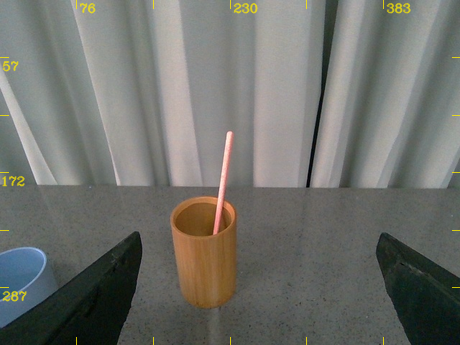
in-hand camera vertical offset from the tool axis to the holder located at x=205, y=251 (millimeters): down 169
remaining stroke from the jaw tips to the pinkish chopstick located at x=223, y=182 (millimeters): 240
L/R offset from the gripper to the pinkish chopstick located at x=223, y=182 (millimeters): left 17
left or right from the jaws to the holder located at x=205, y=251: left
